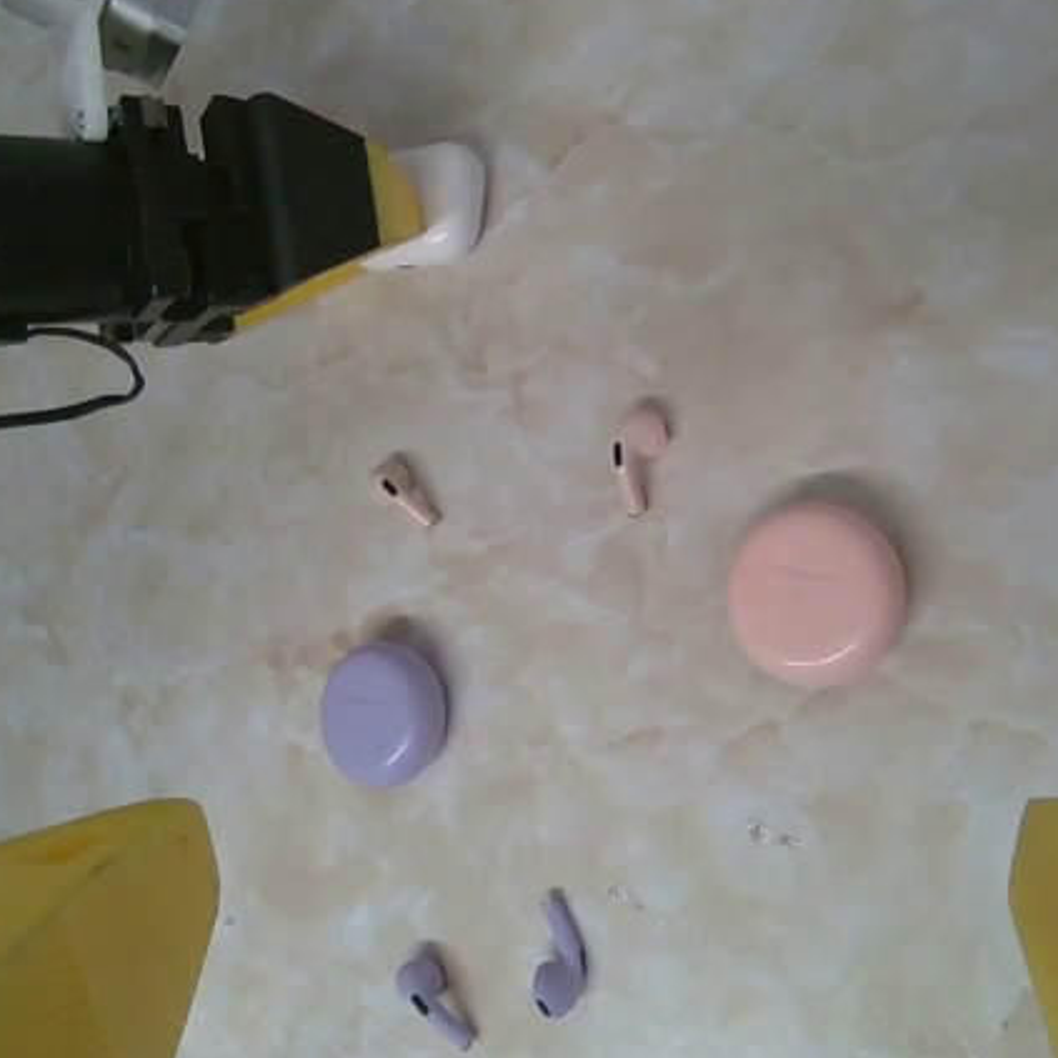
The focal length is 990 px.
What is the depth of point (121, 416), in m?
0.465
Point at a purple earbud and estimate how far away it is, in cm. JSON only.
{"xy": [561, 976], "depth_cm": 29.5}
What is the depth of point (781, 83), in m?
0.309
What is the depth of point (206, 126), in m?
0.297
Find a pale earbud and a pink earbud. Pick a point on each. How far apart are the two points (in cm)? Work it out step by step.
Pale earbud: pixel (393, 483), depth ≈ 35.2 cm
Pink earbud: pixel (644, 433), depth ≈ 30.7 cm
Difference across the image ≈ 8.9 cm
Depth difference = 35.2 - 30.7 = 4.5 cm
Total distance = √(difference across the image² + depth difference²) = √(8.9² + 4.5²) = 10.0 cm
